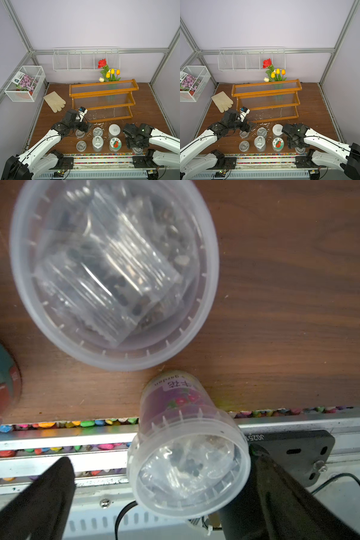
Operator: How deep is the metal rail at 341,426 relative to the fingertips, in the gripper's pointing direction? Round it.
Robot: 4 inches.
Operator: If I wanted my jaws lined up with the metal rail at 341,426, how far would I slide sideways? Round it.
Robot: Right 7 inches.
